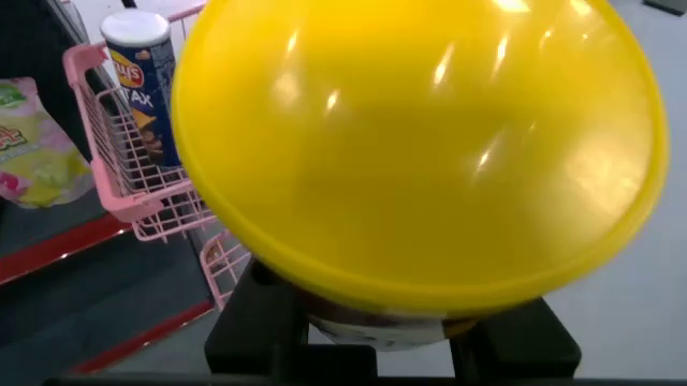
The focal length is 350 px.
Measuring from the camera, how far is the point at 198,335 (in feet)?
3.171

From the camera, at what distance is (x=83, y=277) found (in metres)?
0.940

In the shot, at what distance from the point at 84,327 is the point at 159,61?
0.806 meters

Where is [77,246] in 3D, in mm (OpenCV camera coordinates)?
(-440, 86, 598)

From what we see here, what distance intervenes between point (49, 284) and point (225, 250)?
44.2 cm

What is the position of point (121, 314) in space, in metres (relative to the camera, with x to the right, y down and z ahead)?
(-0.552, 0.304, 0.902)

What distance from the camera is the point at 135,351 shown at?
2.997 ft

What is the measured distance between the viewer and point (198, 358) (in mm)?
939

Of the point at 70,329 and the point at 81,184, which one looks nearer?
the point at 81,184

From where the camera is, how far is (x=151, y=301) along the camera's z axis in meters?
0.920

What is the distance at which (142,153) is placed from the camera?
0.532 meters

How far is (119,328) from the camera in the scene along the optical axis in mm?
887

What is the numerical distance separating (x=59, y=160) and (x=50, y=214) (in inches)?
4.12

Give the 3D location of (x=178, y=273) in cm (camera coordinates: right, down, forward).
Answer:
(-43.3, 21.3, 95.6)

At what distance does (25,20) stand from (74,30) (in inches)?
3.37

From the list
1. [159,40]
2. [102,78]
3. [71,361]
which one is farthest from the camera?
[71,361]

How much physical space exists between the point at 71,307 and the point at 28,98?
2.097 ft

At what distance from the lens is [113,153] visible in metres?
0.467

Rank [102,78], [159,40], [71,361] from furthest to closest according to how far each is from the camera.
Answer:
[71,361], [102,78], [159,40]

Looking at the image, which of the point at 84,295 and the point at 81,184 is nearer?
the point at 81,184

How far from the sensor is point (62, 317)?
0.892m

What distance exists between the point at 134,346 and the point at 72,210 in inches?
18.55

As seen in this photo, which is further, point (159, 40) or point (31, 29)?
point (31, 29)
